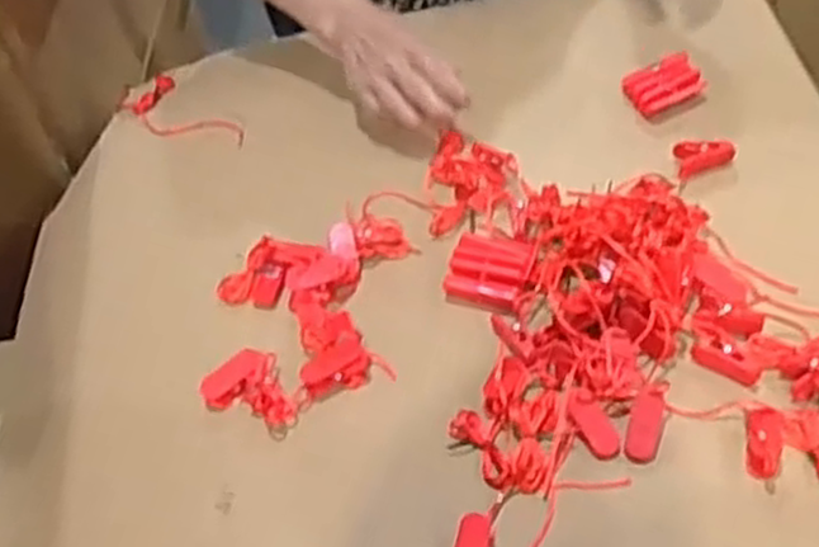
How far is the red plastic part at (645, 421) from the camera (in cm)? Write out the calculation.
Opposite edges: (653, 388), (638, 463)
Physical size ≈ 5.1 cm
Apparent size = √((653 - 638)² + (463 - 388)²) = 76 px
Focal length ≈ 960 px
Depth = focal length · physical size / apparent size = 960 · 5.1 / 76 = 64.4 cm
